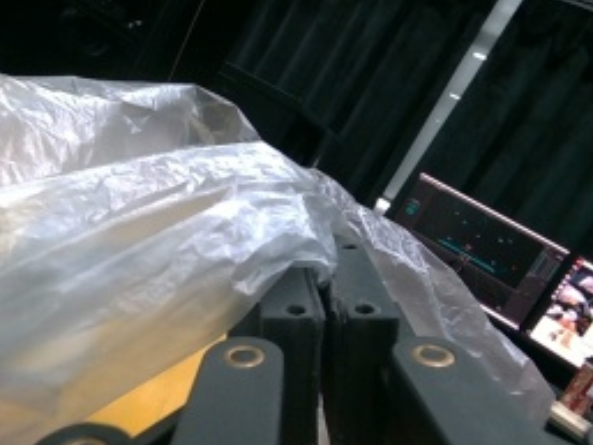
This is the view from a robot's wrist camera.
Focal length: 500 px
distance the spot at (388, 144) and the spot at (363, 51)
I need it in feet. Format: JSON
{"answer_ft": 1.4}
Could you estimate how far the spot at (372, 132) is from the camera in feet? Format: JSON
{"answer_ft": 7.0}
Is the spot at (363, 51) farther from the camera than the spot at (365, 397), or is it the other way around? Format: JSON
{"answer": "spot at (363, 51)"}
